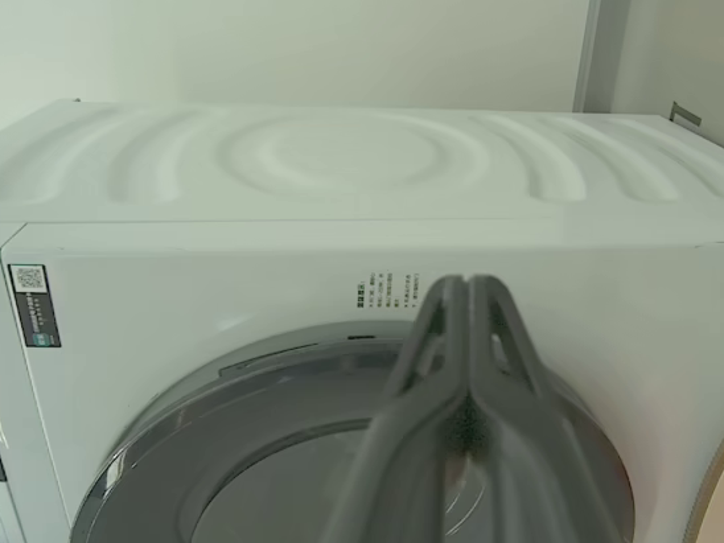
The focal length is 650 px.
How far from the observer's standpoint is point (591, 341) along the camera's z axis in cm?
39.4

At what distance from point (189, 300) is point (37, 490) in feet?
0.61

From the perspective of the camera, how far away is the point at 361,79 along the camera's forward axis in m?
0.81

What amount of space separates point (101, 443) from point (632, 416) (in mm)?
340

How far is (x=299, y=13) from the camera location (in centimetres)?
75.8

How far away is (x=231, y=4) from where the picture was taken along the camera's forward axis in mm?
739

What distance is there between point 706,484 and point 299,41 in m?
0.62

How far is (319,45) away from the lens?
777 millimetres

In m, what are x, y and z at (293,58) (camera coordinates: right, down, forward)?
(-0.082, -0.255, 0.784)

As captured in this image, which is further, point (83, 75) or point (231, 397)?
point (83, 75)

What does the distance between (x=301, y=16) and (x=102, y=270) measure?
1.639 feet

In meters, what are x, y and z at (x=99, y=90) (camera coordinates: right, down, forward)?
(-0.307, -0.214, 0.793)

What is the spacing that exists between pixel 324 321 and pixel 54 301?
14.5cm

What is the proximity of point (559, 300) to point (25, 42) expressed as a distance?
675 mm

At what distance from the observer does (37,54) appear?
76.2 centimetres

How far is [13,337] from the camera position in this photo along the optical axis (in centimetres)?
38.9

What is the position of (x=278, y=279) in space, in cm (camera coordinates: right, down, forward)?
(-4.6, 0.4, 36.8)

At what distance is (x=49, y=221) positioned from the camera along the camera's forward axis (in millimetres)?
394

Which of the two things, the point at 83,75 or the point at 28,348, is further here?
the point at 83,75

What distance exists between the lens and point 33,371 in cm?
40.0
